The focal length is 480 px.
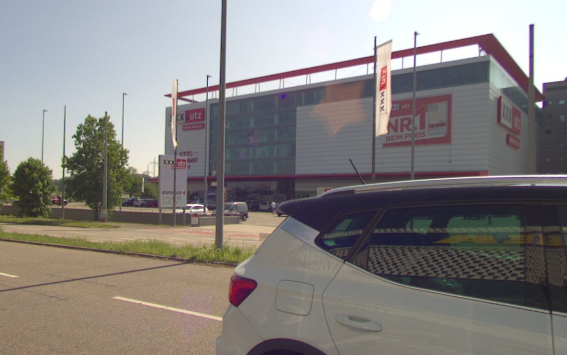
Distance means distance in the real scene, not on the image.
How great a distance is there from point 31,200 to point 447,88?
221 feet

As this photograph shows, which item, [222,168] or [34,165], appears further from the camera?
[34,165]

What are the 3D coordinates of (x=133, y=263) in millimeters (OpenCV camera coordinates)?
(-3423, 1911, 10531)

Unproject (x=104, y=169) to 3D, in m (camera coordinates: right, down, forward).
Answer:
(-16.01, -0.75, 41.03)

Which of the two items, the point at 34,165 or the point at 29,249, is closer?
the point at 29,249

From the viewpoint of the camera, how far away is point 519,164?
6.97 feet

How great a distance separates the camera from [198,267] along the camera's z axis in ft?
33.0

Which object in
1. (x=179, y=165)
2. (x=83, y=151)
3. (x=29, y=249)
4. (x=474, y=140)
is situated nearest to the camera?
(x=29, y=249)

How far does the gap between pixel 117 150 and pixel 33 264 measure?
118 feet

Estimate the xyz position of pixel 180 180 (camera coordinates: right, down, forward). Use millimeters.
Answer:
(-8846, 280, 39892)

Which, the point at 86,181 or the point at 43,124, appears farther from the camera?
the point at 43,124

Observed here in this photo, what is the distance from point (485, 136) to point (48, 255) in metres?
80.0

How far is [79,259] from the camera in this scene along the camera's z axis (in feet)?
36.4

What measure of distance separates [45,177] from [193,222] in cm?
2084

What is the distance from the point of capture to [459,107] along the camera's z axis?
84358 mm

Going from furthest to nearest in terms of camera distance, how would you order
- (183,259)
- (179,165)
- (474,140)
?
1. (474,140)
2. (179,165)
3. (183,259)

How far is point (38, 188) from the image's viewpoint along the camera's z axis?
163ft

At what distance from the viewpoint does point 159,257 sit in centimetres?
1124

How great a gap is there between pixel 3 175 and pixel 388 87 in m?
52.9

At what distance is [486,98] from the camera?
270 feet

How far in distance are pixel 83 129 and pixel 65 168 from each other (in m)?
4.09

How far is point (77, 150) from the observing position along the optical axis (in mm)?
42188

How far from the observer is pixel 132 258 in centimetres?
1141
